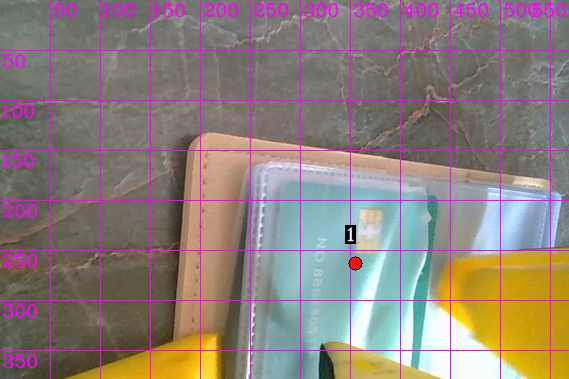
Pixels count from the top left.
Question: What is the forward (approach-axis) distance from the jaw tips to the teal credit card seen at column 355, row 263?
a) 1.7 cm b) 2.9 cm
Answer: a

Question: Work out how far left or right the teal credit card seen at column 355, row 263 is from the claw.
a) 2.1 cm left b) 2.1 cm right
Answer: b

